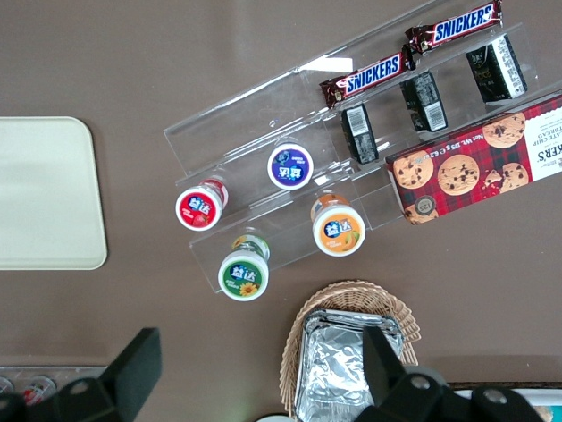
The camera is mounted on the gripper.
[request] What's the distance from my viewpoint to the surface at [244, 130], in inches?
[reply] I'd say 22.0 in.
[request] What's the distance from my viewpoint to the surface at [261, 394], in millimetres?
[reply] 667 mm.
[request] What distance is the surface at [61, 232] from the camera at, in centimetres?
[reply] That's 61.1 cm.
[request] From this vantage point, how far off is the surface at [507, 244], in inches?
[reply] I'd say 23.5 in.
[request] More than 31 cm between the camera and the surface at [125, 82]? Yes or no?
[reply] Yes.
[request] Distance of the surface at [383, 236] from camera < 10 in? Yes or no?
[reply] No.
